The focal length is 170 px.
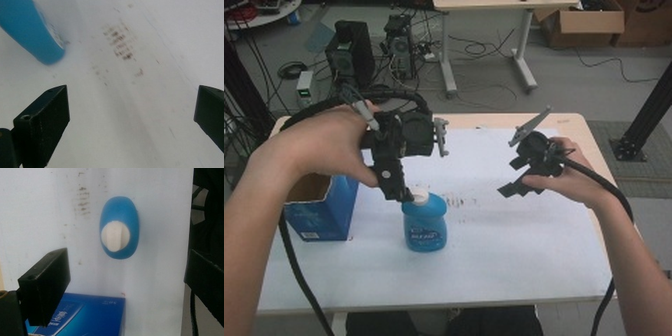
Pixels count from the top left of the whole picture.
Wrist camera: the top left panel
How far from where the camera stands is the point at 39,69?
26.9cm

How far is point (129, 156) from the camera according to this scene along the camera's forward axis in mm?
226

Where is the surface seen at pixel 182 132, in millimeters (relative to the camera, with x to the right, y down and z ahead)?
(98, 67, 229)

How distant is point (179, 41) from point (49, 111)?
0.246 m

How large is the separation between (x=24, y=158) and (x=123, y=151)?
177 millimetres

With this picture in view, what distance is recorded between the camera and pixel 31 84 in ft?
0.864

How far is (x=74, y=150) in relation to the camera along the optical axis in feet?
0.765

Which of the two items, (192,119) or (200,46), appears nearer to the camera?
(192,119)

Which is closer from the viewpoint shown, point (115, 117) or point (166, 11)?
point (115, 117)

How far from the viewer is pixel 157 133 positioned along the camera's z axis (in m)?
0.231

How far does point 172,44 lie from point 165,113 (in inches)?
4.40

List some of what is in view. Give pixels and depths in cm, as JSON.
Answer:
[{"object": "brown smudges", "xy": [120, 41], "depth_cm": 27.2}]

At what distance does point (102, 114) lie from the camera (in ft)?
0.798

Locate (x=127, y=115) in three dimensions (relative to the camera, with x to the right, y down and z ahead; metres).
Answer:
(0.023, 0.045, 0.240)

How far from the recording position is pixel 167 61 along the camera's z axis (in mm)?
257

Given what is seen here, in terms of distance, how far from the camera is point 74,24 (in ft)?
0.939

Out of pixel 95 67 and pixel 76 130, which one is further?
pixel 95 67

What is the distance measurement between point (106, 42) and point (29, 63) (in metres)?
0.129
